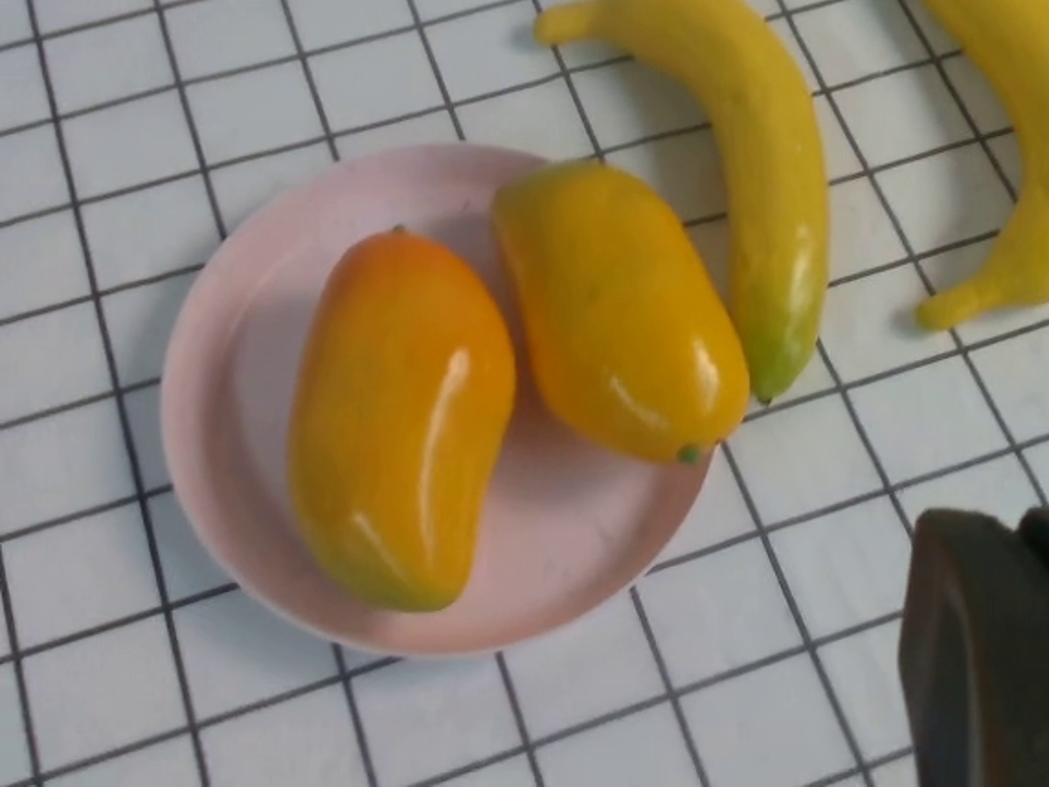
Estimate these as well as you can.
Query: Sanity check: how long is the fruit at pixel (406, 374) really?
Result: ~107 millimeters.
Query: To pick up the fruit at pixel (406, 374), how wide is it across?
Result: ~61 millimeters.
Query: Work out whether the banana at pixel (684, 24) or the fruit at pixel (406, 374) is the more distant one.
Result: The banana.
